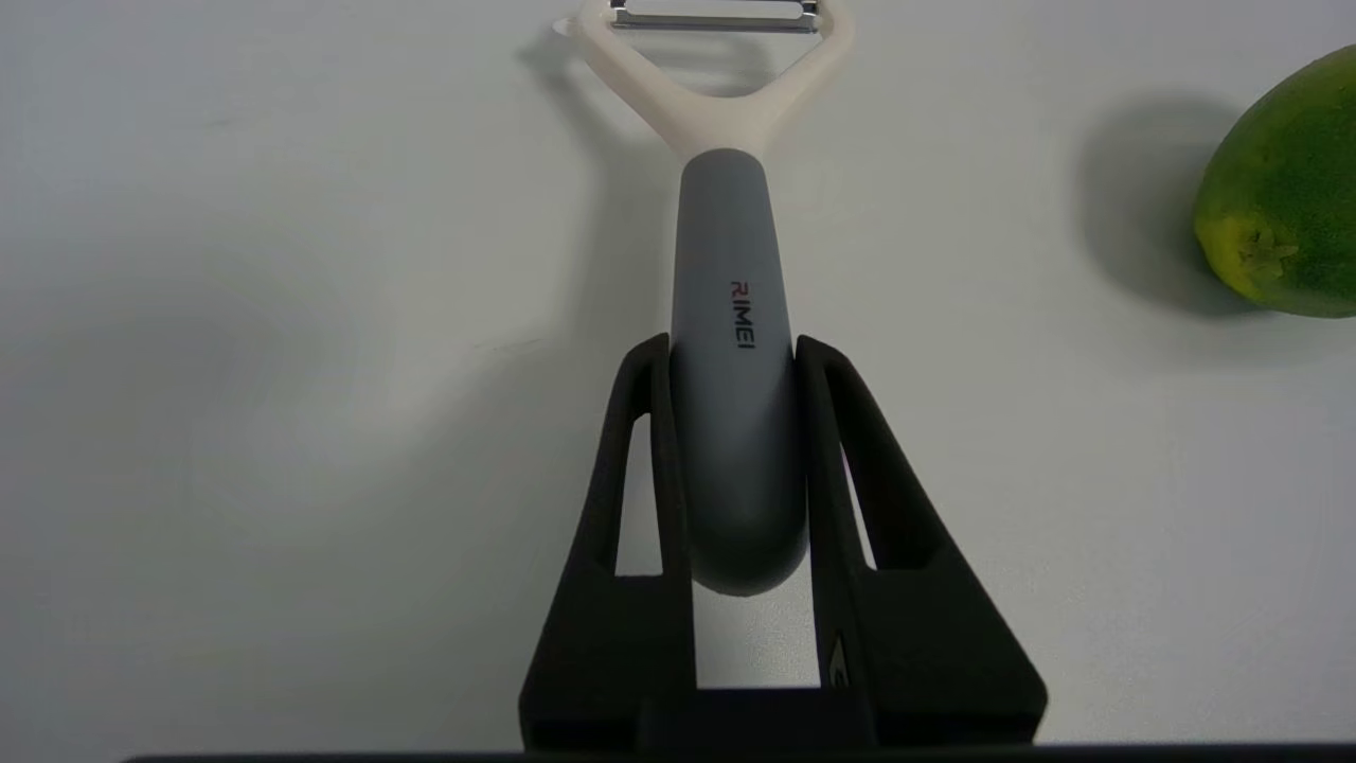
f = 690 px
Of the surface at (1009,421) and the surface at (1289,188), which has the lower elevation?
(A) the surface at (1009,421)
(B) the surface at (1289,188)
(A)
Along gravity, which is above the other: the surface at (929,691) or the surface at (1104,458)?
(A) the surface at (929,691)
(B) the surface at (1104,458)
(A)
